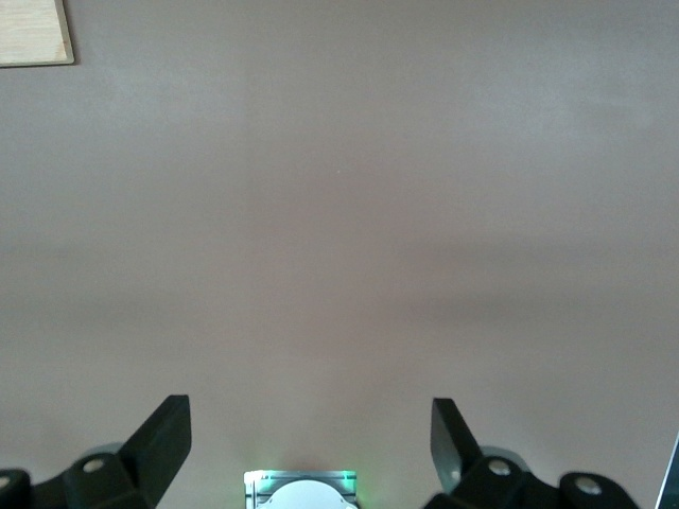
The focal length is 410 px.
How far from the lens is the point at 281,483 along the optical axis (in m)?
0.72

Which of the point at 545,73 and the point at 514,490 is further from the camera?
the point at 545,73

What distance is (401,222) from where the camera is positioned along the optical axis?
0.60m

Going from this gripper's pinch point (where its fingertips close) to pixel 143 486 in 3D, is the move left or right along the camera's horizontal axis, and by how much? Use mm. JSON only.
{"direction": "left", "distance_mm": 46}

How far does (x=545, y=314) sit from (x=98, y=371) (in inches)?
28.39

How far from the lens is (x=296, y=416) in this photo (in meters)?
0.69

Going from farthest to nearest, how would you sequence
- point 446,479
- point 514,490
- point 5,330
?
point 5,330 → point 446,479 → point 514,490

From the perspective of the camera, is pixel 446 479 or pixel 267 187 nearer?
pixel 446 479

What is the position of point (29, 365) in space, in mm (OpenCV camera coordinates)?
(-494, 172, 641)

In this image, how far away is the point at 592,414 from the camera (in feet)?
2.33

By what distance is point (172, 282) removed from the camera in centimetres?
61.5

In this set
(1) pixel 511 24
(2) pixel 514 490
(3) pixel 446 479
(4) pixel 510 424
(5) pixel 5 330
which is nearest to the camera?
(2) pixel 514 490

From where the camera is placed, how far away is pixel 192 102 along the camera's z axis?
54.8 centimetres

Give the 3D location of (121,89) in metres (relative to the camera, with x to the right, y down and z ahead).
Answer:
(-0.293, -0.221, 0.540)

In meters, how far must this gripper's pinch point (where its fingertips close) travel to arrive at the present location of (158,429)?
0.06

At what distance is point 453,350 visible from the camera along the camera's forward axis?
0.66 metres

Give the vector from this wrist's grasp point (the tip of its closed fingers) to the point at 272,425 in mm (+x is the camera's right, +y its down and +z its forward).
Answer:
(-107, 227, 526)

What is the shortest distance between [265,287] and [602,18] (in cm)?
59.4

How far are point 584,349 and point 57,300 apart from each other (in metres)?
0.84

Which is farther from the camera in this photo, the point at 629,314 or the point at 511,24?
the point at 629,314

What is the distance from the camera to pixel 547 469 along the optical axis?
737 mm

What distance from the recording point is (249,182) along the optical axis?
0.58 m

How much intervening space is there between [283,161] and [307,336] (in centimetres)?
27.1

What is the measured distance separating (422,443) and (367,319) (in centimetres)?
25.9

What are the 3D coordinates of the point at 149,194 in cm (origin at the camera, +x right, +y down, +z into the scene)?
(-27.3, -8.7, 57.8)

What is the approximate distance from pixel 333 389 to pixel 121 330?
13.67 inches

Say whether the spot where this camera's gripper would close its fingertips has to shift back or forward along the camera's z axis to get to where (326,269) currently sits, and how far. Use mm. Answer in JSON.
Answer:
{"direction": "forward", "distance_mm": 455}
